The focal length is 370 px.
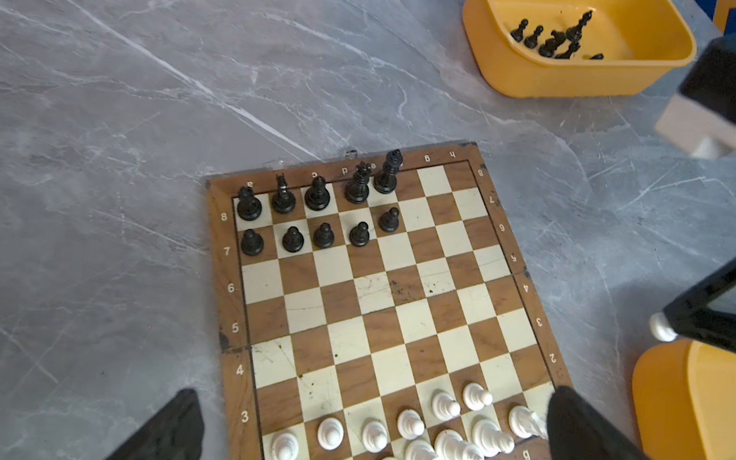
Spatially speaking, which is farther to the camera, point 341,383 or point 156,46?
point 156,46

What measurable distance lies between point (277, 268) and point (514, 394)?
191 mm

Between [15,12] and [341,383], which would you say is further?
[15,12]

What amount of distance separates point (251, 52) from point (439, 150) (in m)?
0.204

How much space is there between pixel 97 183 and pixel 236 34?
181 mm

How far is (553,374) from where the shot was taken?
0.284m

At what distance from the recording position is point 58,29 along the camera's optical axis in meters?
0.327

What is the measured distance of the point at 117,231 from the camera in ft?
0.917

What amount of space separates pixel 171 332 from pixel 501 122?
13.52 inches

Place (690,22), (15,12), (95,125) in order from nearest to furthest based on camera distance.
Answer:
(95,125)
(15,12)
(690,22)

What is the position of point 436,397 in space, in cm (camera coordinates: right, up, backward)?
(4.7, -10.4, -25.8)

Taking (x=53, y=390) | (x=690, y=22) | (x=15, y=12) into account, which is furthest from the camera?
(x=690, y=22)

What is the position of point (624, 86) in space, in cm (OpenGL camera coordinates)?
(28.7, 15.1, -39.5)

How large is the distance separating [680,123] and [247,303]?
270 millimetres

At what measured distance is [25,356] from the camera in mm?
246

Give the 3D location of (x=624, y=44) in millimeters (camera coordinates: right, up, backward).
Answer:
(330, 223, -449)

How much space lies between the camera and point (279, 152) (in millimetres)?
324

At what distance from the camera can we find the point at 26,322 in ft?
0.827

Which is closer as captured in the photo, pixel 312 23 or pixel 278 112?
pixel 278 112

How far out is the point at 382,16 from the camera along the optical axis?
403 millimetres

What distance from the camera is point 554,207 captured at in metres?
0.354

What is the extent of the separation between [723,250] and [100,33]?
0.639m

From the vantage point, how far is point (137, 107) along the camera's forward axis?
0.315 m
